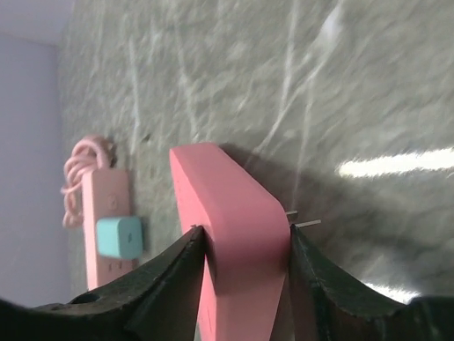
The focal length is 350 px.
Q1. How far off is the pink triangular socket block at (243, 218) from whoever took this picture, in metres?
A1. about 0.133 m

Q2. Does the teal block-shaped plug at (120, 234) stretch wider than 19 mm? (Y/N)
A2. Y

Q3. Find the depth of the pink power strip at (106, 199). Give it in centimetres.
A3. about 37.9 cm

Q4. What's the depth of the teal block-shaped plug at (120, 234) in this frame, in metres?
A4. about 0.345 m

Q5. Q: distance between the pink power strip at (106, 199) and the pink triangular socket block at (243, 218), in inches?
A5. about 11.6 in

